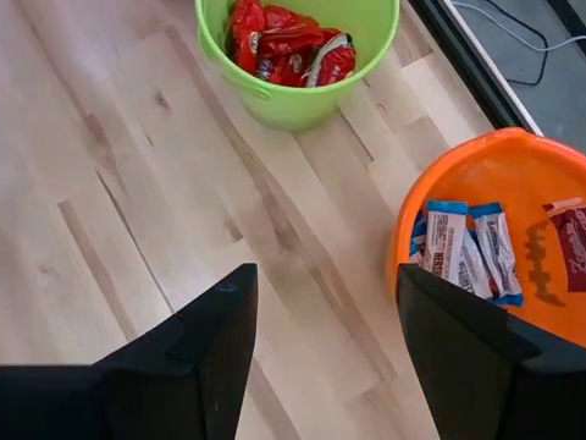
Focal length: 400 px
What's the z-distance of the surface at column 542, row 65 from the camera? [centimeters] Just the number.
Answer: 135.3
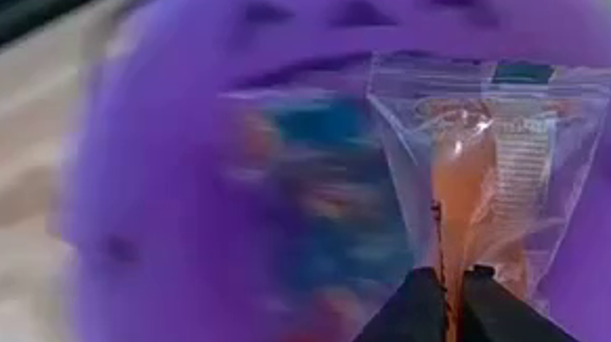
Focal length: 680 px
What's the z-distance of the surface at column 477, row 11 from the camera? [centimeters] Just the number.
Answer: 23.5
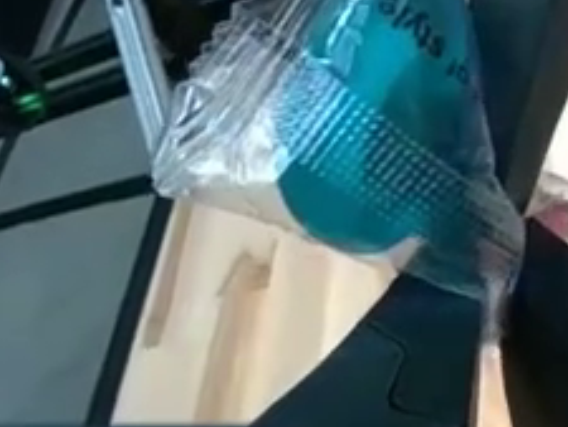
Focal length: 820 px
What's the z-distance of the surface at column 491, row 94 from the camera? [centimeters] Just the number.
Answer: 9.2
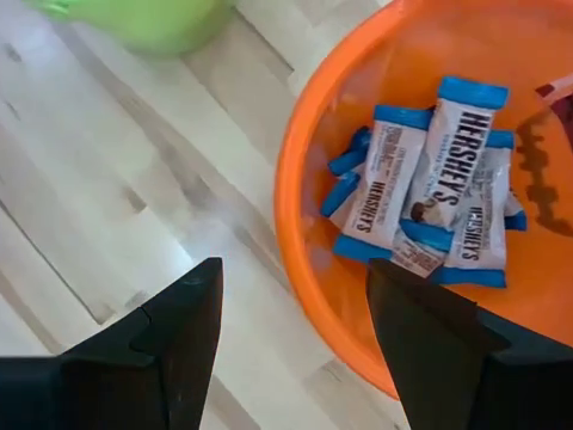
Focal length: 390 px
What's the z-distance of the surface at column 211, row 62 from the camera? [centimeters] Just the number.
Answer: 27.9
